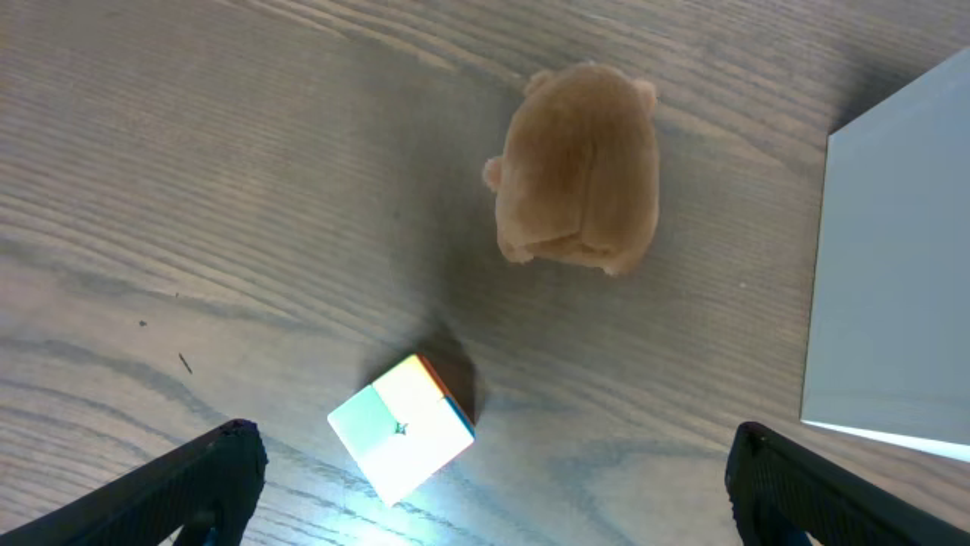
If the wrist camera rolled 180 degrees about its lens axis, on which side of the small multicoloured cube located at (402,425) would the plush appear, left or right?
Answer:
left
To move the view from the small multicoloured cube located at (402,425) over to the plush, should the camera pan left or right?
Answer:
right
